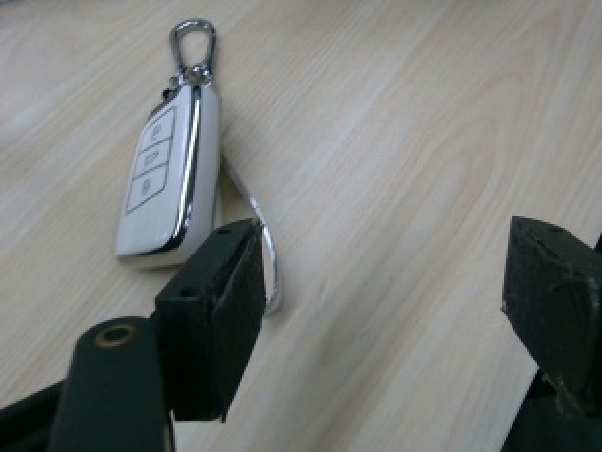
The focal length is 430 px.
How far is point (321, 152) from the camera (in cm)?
18.4
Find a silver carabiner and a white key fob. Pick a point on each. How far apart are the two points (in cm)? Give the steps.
Silver carabiner: at (197, 24), depth ≈ 20.7 cm
White key fob: at (170, 211), depth ≈ 14.3 cm
Offset across the image ≈ 9.3 cm
Depth offset = 20.7 − 14.3 = 6.4 cm
Distance = √(offset across the image² + depth offset²) = √(9.3² + 6.4²) = 11.3 cm
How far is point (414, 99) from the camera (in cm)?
19.6
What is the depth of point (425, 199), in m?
0.177
